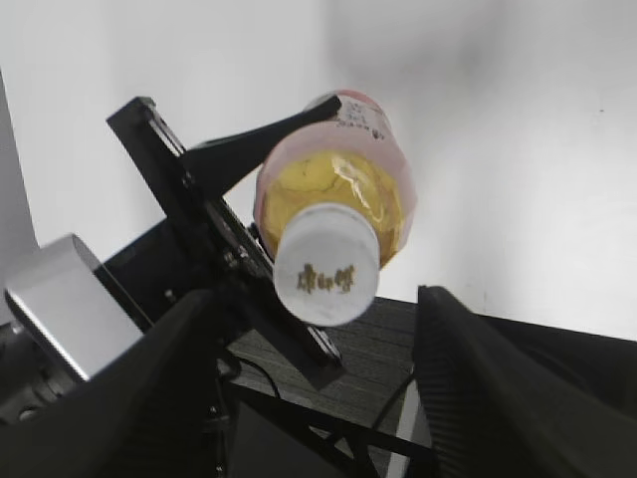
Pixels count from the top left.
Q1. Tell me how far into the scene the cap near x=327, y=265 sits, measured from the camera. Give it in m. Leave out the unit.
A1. 0.128

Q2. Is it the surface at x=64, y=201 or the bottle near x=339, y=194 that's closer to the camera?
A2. bottle near x=339, y=194

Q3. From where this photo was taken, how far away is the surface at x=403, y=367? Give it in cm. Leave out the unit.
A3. 128.1

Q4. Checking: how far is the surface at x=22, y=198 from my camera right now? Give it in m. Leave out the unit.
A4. 0.697

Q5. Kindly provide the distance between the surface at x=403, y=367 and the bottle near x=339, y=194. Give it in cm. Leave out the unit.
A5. 121.6

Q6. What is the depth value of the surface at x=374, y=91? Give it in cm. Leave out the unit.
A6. 37.6

